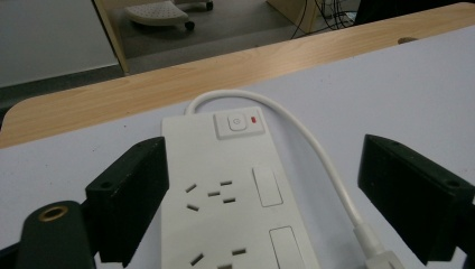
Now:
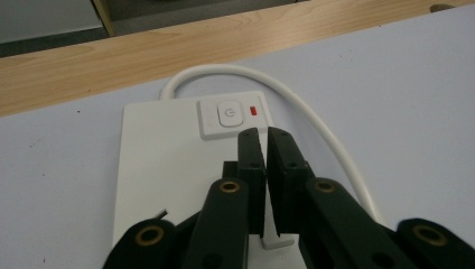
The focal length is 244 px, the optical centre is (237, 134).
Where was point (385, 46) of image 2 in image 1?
[357, 72]
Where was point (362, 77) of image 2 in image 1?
[338, 96]
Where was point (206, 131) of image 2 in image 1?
[221, 134]
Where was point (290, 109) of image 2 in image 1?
[282, 120]
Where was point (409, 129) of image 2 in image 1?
[374, 132]
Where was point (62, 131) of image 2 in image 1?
[114, 140]
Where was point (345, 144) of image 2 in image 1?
[324, 144]
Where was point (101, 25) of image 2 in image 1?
[117, 62]
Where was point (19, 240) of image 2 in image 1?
hidden
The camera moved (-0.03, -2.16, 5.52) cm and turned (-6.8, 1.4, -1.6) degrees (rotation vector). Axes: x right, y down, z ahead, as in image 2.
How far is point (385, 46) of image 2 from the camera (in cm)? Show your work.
Same point in image 1: (357, 72)
Lens distortion: small
With the camera's turn undone = (357, 72) rotated by (6.8, -1.4, 1.6) degrees = (356, 44)
Disparity in x = 356 - 385 = -29 px
Pixels from centre = 356 - 237 = 119 px
Depth = (focal length * move right - pixels from centre * move ahead) / disparity = (244 * (-0.03) - 119 * 5.52) / (-29) = (-7.32 - 656.88) / (-29) = -664.2 / (-29) = 22.9 cm
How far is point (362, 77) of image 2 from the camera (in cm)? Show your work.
Same point in image 1: (338, 96)
Lens distortion: small
With the camera's turn undone = (338, 96) rotated by (6.8, -1.4, 1.6) degrees = (335, 69)
Disparity in x = 335 - 362 = -27 px
Pixels from centre = 335 - 237 = 98 px
Depth = (focal length * move right - pixels from centre * move ahead) / disparity = (244 * (-0.03) - 98 * 5.52) / (-27) = (-7.32 - 540.96) / (-27) = -548.28 / (-27) = 20.3 cm
